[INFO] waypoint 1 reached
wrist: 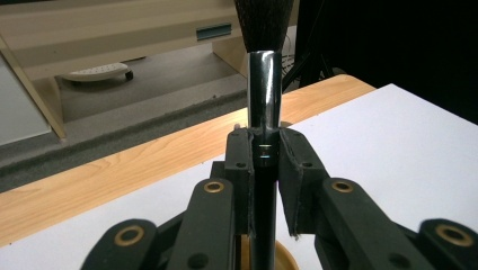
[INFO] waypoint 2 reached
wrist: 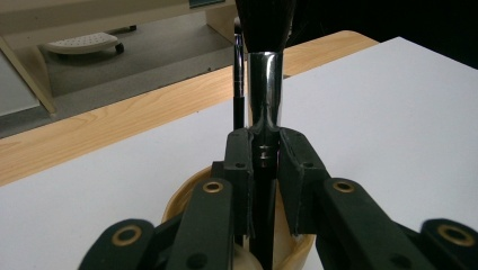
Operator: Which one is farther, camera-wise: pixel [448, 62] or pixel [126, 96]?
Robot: I think pixel [126, 96].
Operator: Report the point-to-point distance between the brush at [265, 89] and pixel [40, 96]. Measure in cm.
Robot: Around 139.2cm, point to point.
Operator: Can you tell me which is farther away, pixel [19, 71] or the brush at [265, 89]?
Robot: Pixel [19, 71] is the more distant one.
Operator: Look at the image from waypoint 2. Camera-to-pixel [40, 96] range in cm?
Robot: 111.8cm, roughly.
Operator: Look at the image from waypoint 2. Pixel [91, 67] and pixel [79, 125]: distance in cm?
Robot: Around 143.6cm.
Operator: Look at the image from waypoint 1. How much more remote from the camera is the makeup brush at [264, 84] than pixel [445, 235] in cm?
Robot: 2.9cm behind.
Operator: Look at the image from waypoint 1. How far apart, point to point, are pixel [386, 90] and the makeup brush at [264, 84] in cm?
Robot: ~45.6cm
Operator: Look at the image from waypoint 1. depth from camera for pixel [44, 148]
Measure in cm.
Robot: That's 118.7cm.
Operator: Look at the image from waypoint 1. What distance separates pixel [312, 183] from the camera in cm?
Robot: Looks like 7.3cm.
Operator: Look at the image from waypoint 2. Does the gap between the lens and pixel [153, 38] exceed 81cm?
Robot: yes
